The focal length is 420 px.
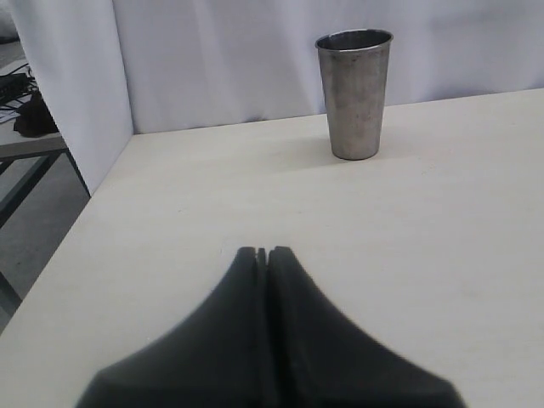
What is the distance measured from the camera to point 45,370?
335 millimetres

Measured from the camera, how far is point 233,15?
0.612 meters

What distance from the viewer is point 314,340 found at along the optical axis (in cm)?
6.9

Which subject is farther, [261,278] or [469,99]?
[469,99]

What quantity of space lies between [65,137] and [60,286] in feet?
0.598

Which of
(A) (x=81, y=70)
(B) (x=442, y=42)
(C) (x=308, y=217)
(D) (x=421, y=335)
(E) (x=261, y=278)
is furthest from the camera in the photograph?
(B) (x=442, y=42)

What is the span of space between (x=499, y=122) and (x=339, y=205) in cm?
28.2

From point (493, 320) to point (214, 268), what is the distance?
24.1 centimetres

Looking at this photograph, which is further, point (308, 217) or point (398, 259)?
point (308, 217)

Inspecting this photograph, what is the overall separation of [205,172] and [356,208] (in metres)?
0.223

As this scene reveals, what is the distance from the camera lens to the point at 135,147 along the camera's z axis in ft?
2.237

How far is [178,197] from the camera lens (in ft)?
1.741

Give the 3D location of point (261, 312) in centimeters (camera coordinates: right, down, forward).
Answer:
(-0.2, 2.8, 9.2)

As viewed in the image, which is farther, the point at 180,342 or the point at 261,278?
the point at 261,278

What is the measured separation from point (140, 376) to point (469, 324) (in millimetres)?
320

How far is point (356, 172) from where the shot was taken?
0.522 meters

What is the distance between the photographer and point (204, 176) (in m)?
0.568

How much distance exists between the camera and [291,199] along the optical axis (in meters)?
0.491

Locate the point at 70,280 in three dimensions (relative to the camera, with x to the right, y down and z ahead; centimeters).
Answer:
(-20.0, 9.6, 42.4)

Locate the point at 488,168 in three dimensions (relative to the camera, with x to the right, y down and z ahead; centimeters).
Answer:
(25.2, -1.9, 48.8)

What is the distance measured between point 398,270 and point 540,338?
11.2 cm

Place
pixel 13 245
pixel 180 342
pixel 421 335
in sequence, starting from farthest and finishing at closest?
pixel 13 245 > pixel 421 335 > pixel 180 342

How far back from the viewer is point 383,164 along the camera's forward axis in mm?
530
